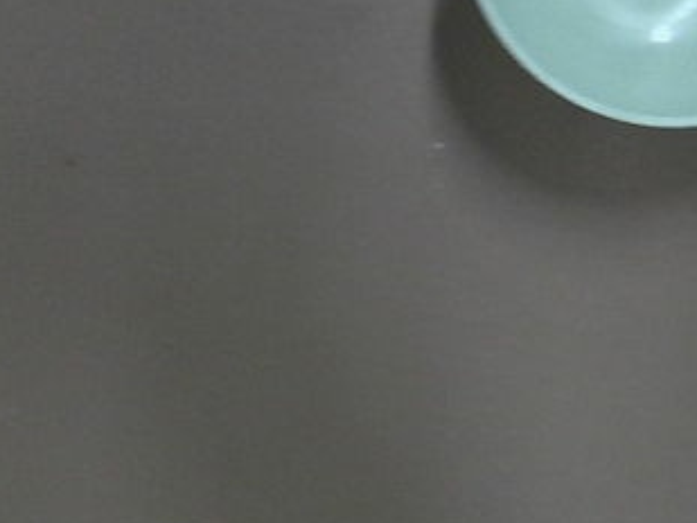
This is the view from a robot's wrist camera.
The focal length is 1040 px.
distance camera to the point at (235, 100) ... 38.1 cm
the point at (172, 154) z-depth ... 38.4 cm
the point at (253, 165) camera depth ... 38.2 cm
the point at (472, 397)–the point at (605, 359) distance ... 5.0 cm
